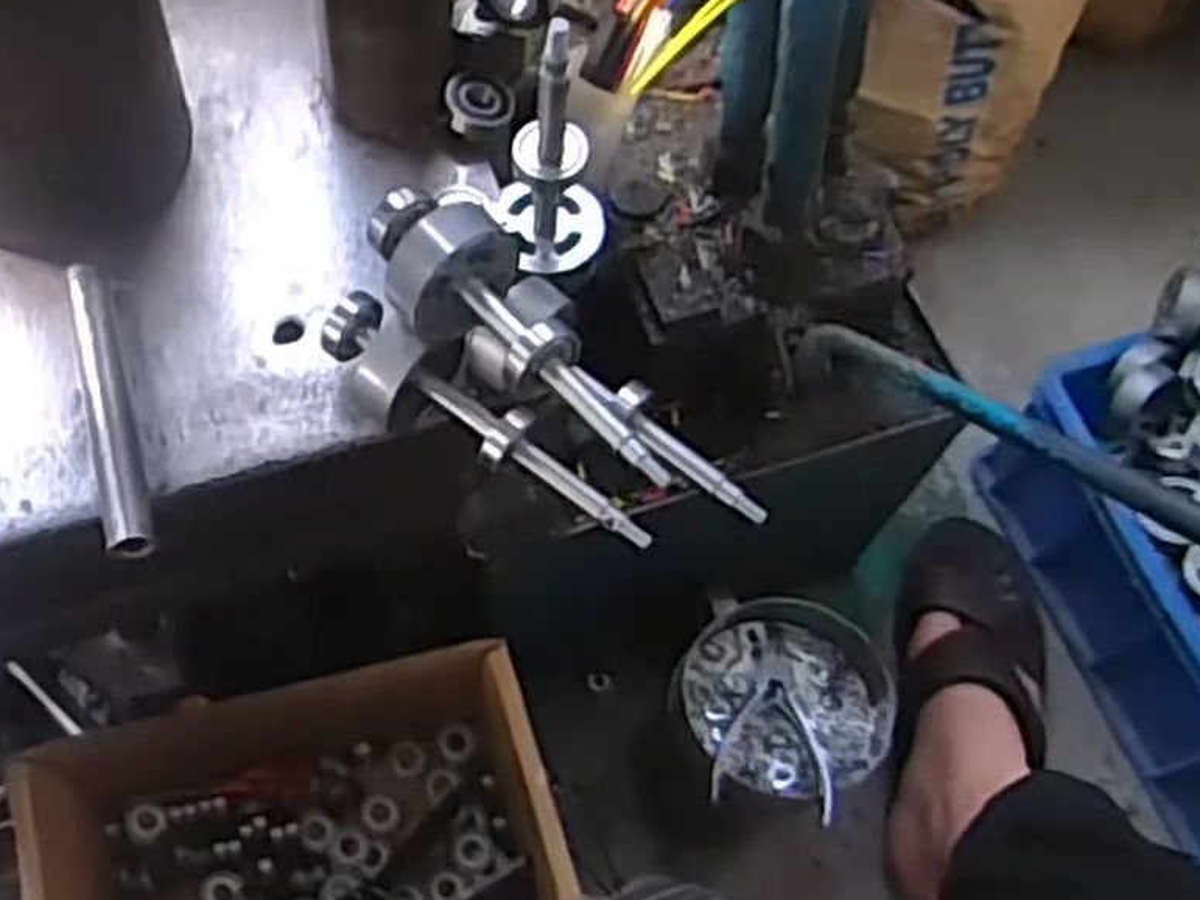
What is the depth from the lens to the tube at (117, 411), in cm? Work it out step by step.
Edge pixels: (91, 266), (133, 558)
Physical size parallel to the image plane ≈ 12.9 cm
Size in the image = √((133 − 91)² + (558 − 266)²) = 295 px
Focal length ≈ 1240 px
Distance = focal length × physical size ÷ size in the image = 1240 × 12.9 ÷ 295 = 54.2 cm
